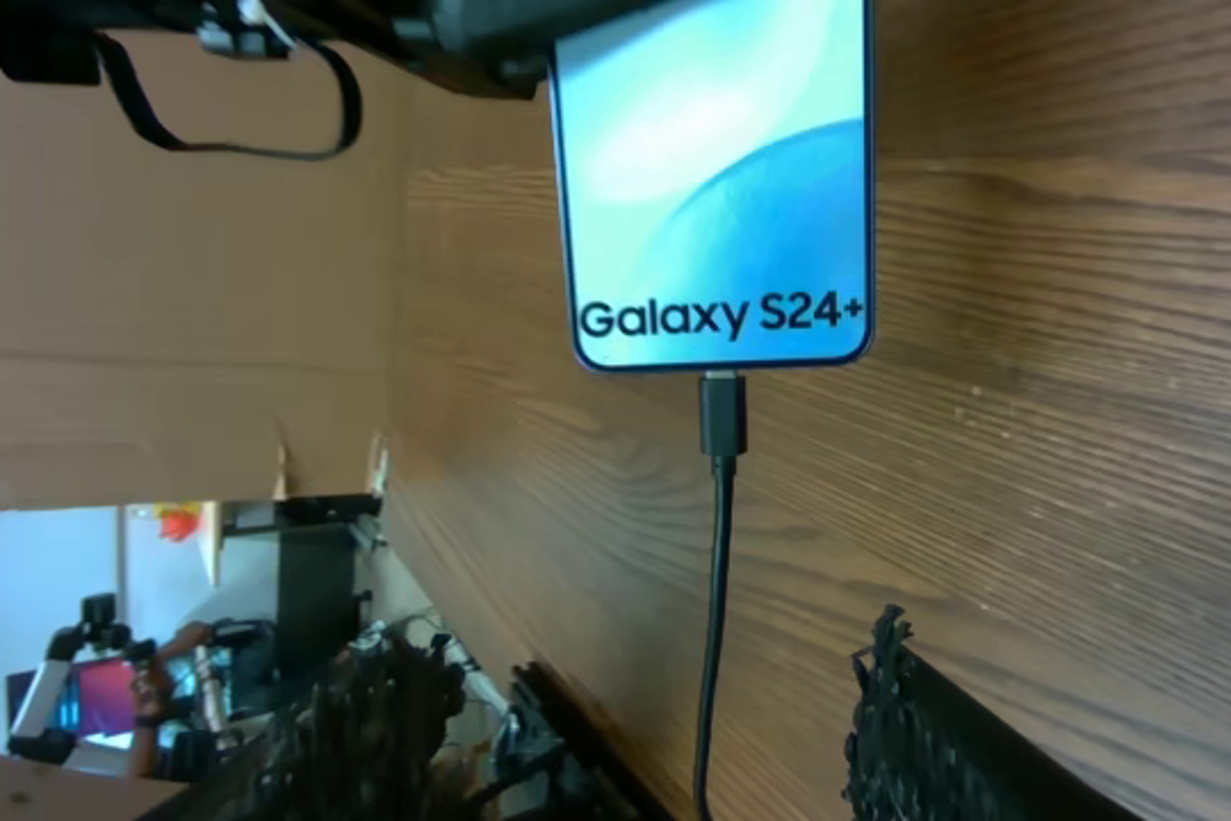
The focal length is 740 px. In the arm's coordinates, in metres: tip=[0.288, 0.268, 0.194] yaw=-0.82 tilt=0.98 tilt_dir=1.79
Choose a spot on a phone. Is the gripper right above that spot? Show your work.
Phone: at (712, 90)
Spot straight below the gripper: (1196, 529)
Gap right in the picture: about -0.051 m
Gap up in the picture: about 0.108 m
Picture right, in the arm's axes = (cos(yaw), sin(yaw)) = (cos(-0.82), sin(-0.82)) = (0.682, -0.731)
Picture up, in the arm's axes = (-sin(yaw), cos(yaw)) = (0.731, 0.682)
Move = gap right * picture right + gap up * picture up = -0.051 * (0.682, -0.731) + 0.108 * (0.731, 0.682) = (0.044, 0.111) m
New position = tip + move = (0.288, 0.268) + (0.044, 0.111) = (0.332, 0.379) m
Length of the move = sqrt(0.044^2 + 0.111^2) = 0.119 m
Lined up (within 0.02 m)? 0.119 >= 0.02, so no
